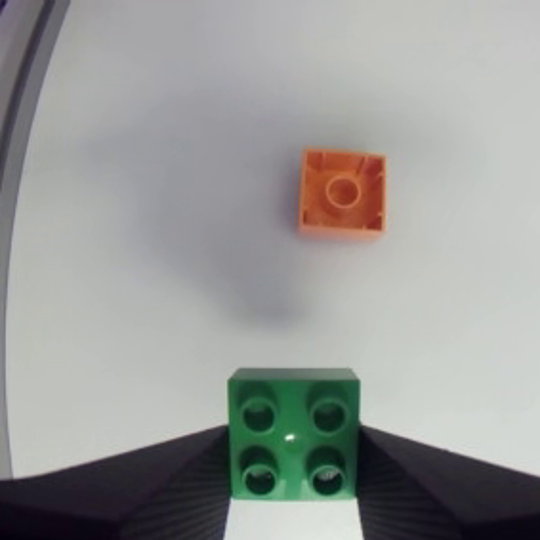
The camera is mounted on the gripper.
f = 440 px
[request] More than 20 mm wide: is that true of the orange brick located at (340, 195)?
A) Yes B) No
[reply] A
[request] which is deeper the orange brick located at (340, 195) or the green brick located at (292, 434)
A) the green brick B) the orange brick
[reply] B
